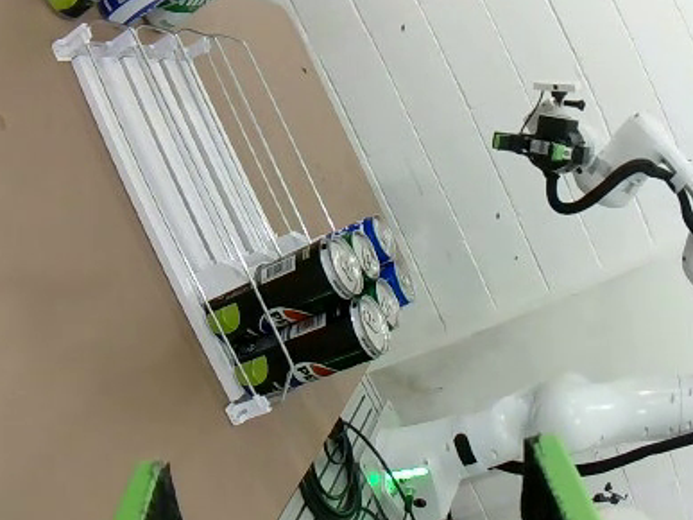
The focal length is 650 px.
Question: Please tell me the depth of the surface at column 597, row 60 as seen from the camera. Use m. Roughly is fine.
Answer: 1.9

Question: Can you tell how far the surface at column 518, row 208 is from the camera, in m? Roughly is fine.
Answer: 2.1

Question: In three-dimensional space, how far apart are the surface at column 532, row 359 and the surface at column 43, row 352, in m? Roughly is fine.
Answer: 2.0

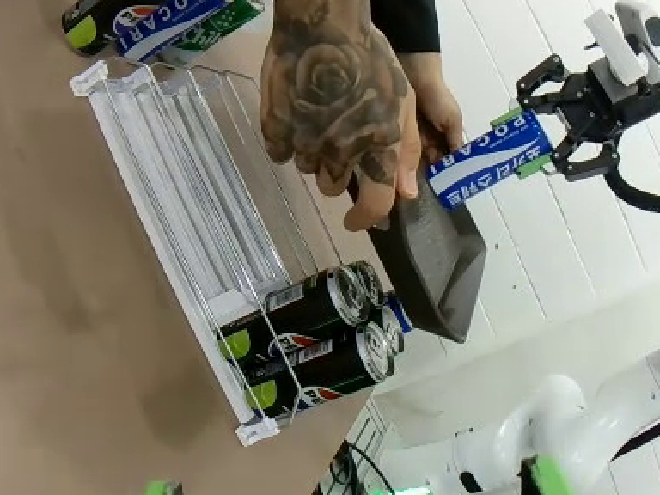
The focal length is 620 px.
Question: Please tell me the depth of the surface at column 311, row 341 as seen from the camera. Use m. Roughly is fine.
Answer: 0.5

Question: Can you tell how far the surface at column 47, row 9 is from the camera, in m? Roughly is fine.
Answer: 0.5

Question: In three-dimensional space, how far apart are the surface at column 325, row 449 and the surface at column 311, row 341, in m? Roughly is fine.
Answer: 0.2

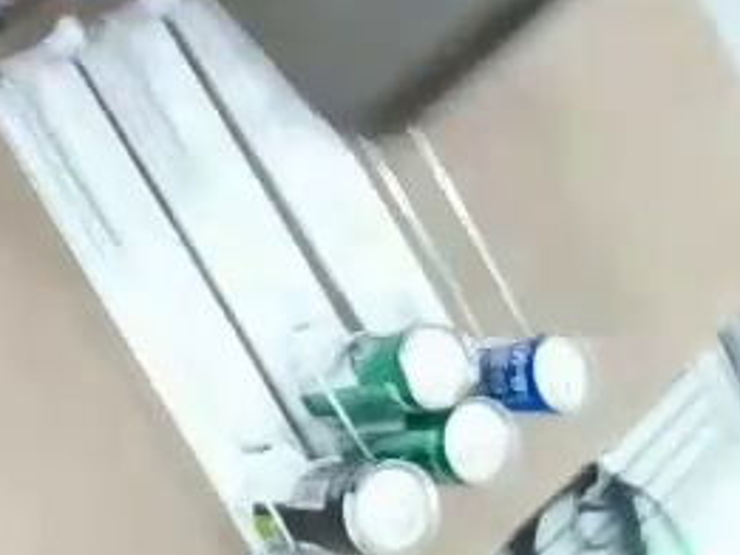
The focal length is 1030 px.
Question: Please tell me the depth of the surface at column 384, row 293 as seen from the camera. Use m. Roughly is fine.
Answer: 0.7

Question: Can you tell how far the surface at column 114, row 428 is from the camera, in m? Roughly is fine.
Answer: 0.6

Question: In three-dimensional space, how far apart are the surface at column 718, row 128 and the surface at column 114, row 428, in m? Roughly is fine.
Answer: 0.7

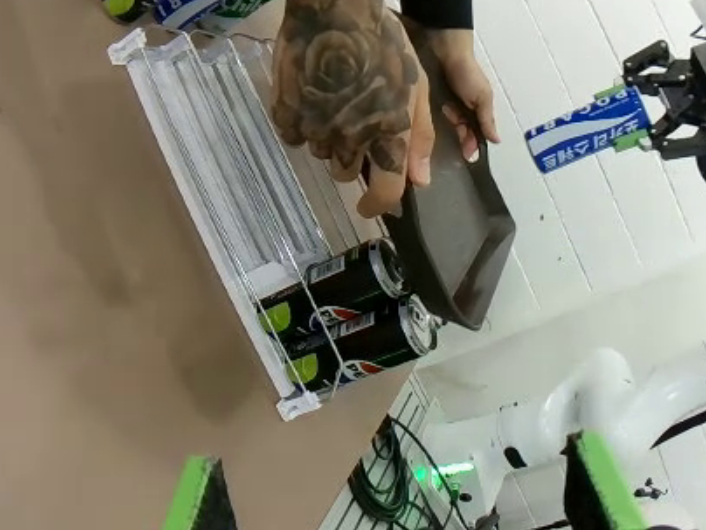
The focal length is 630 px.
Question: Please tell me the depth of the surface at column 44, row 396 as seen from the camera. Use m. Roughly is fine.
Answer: 0.4

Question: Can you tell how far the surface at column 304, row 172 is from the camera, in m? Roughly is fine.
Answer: 0.8

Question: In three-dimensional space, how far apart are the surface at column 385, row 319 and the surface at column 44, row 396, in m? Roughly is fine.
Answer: 0.3

